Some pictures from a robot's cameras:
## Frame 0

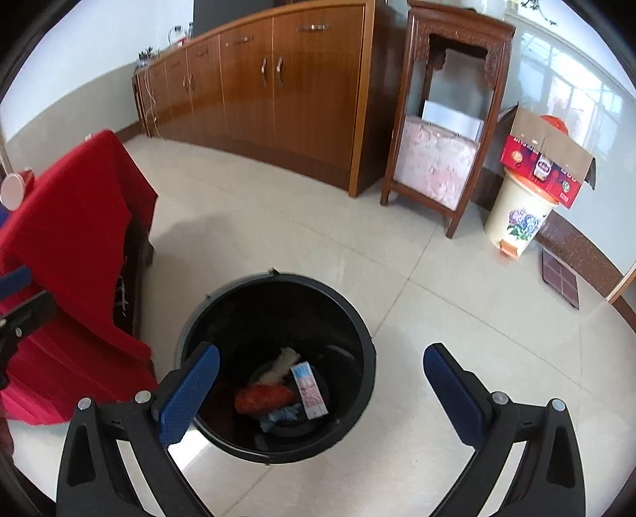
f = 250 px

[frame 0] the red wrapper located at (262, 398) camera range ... 37.3cm
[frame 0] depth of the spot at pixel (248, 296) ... 34.1cm
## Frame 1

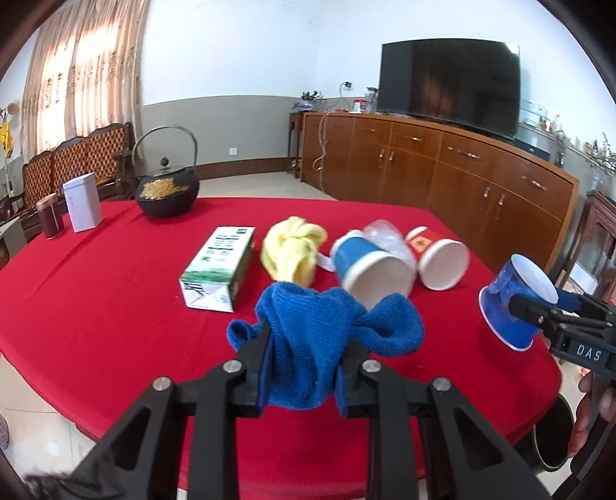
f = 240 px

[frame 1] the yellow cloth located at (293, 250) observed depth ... 24.5cm
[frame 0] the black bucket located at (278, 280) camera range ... 33.5cm
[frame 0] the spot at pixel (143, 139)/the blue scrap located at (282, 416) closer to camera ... the blue scrap located at (282, 416)
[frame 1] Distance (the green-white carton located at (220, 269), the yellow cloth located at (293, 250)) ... 7.8cm
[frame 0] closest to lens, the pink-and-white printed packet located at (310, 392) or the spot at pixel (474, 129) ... the pink-and-white printed packet located at (310, 392)
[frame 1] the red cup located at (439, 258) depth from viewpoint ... 25.0cm
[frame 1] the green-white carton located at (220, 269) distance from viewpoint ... 22.9cm
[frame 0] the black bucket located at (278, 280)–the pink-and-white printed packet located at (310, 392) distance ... 22.4cm
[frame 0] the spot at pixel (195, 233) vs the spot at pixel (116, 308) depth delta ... 34.1cm
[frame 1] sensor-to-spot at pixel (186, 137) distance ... 204.3cm
